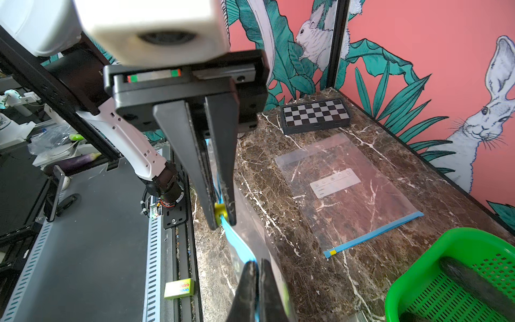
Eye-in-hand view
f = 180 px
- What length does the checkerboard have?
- About 242 millimeters.
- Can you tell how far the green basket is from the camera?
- About 363 millimeters.
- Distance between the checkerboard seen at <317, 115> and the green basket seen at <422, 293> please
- About 529 millimeters.
